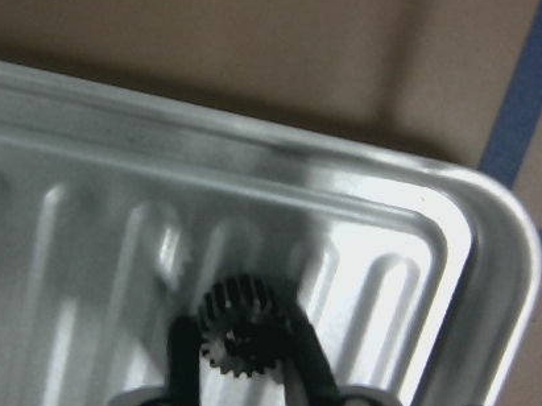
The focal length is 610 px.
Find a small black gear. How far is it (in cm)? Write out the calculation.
Position in the image: (241, 317)
Opposite edges: (239, 276), (249, 374)
Size in pixels = sqrt((249 - 239)**2 + (374 - 276)**2) = 99 px
Actual size ~ 2.2 cm
Depth = focal length * actual size / size in pixels = 610 * 2.2 / 99 = 13.6 cm
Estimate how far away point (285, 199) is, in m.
0.147
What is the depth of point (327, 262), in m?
0.152
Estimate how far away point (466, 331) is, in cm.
15.4
